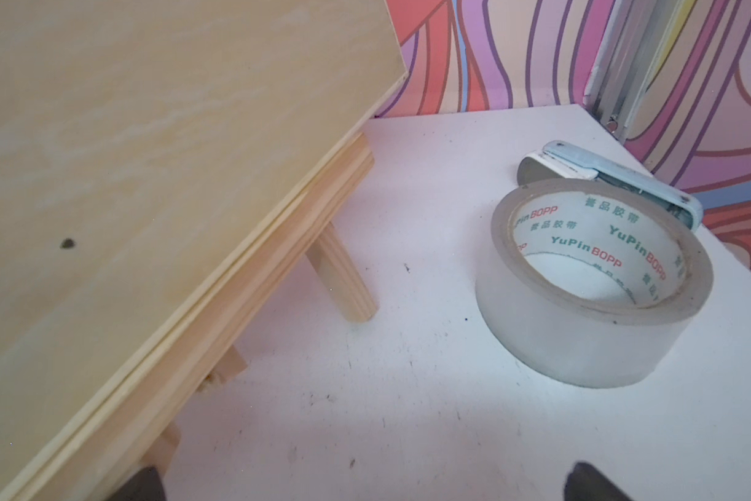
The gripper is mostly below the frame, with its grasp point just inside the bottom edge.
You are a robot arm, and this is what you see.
[INFO] alignment offset from the tool axis to the large board at [95, 64]: left 0.068 metres / up 0.081 metres
[INFO] the large board at [95, 64] forward separation from the fingertips along the gripper's pointing direction: 0.047 metres
[INFO] depth at the tape roll at [595, 272]: 0.247 metres
[INFO] lateral gap from the gripper to the tape roll at [595, 272]: right 0.134 metres
